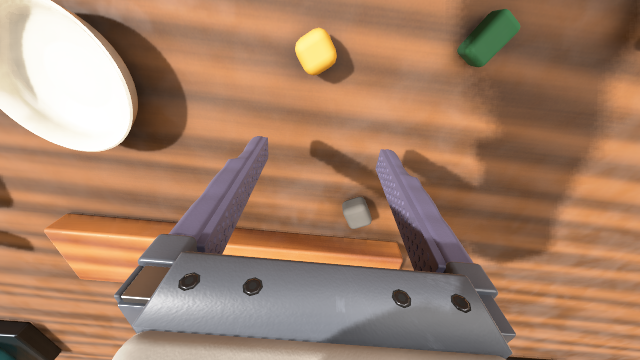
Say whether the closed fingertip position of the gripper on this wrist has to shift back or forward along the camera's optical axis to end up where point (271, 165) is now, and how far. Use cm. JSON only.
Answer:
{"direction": "forward", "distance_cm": 6.2}

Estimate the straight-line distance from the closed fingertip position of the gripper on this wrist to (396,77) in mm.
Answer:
89

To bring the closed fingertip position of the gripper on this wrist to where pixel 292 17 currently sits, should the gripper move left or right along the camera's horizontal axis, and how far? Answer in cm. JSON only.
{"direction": "left", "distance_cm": 2.3}

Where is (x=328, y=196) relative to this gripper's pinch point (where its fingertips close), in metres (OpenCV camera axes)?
(0.007, 0.038, 0.081)

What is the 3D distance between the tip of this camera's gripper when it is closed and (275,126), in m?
0.066

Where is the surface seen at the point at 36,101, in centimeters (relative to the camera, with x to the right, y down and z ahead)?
(-23.4, -6.5, 18.6)

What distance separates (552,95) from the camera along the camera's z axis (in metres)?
0.188

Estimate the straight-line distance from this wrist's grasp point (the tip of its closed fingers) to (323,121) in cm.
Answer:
5.0

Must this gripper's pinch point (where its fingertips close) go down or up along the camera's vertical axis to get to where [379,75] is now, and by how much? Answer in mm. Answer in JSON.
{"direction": "up", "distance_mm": 65}

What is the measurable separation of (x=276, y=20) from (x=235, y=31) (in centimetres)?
3.2

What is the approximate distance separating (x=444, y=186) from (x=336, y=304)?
0.226 m

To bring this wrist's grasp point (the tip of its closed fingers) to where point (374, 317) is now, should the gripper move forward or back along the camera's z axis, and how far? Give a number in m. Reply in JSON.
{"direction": "back", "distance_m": 0.115}

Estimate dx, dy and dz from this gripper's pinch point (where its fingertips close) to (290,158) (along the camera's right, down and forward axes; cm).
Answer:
(-3.2, -0.2, 5.8)

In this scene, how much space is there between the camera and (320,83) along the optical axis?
0.187 m

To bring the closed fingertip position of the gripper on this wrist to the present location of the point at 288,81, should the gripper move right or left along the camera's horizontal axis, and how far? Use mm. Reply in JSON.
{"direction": "left", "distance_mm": 29}

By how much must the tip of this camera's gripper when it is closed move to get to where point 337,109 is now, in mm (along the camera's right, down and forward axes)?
(13, -42, 31)

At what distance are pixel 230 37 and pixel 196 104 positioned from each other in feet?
0.211

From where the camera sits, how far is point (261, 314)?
5.0 centimetres

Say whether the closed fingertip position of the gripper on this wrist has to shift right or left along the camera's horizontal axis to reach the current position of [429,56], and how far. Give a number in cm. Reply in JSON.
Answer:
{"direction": "right", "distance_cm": 8.2}

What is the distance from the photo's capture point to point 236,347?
0.044 m
